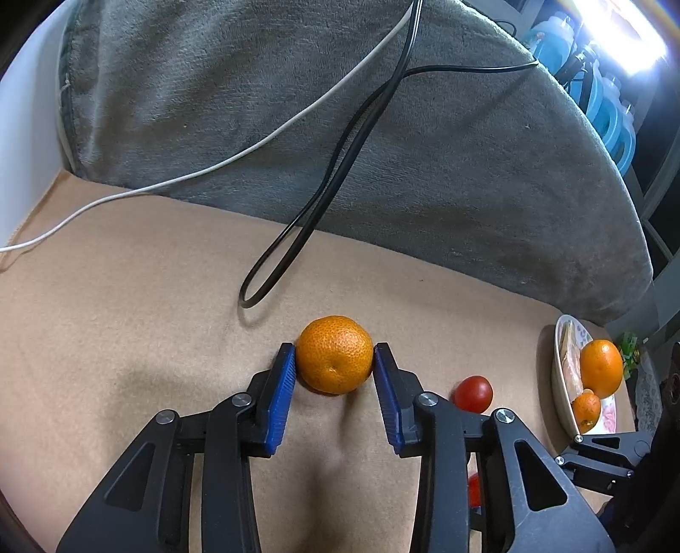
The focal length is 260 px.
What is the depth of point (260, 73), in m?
0.103
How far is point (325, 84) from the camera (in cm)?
11.0
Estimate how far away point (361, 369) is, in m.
0.110
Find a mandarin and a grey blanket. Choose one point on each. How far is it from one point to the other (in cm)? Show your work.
Mandarin: at (334, 354), depth ≈ 10.6 cm
Grey blanket: at (340, 127), depth ≈ 13.1 cm
Difference across the image ≈ 11.9 cm
Depth difference = 13.1 − 10.6 = 2.5 cm
Distance = √(difference across the image² + depth difference²) = √(11.9² + 2.5²) = 12.2 cm
